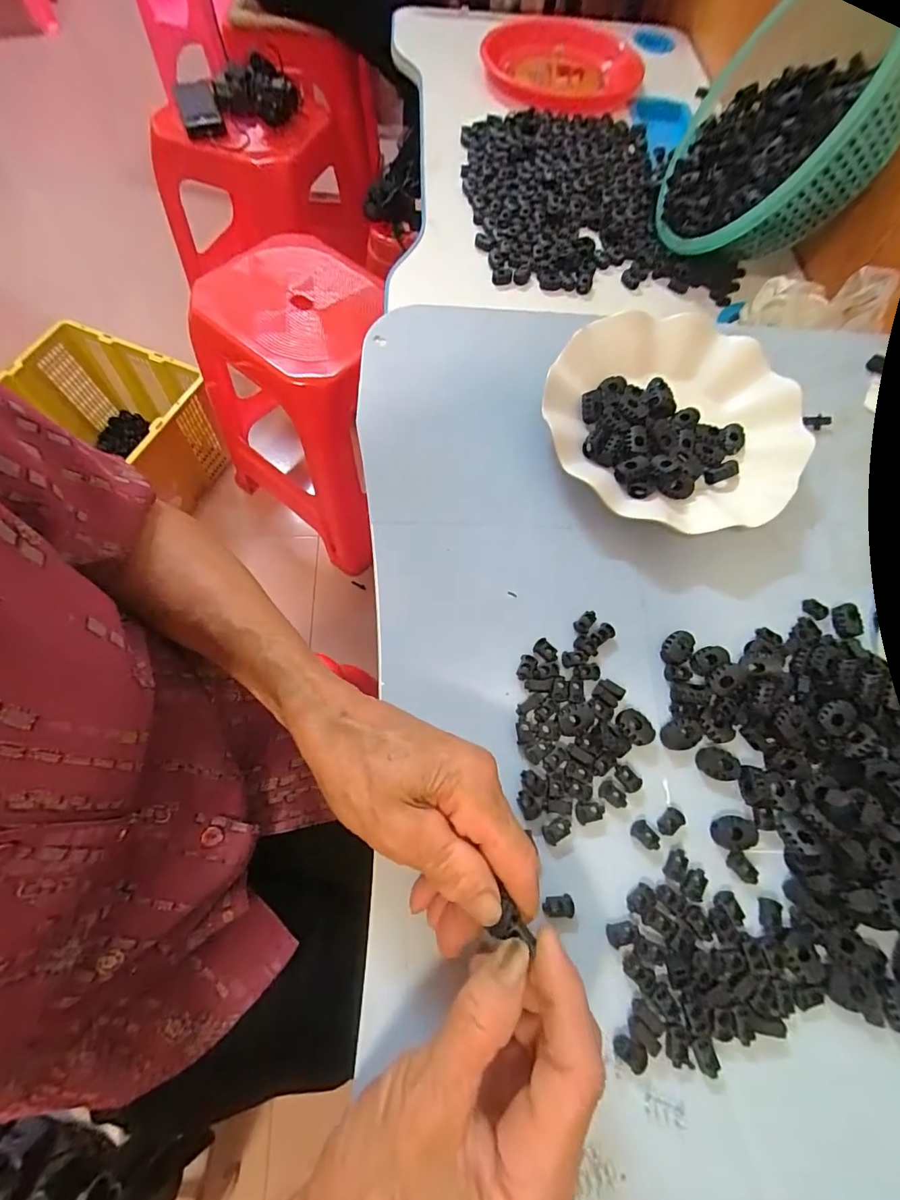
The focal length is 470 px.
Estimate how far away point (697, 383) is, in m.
0.319
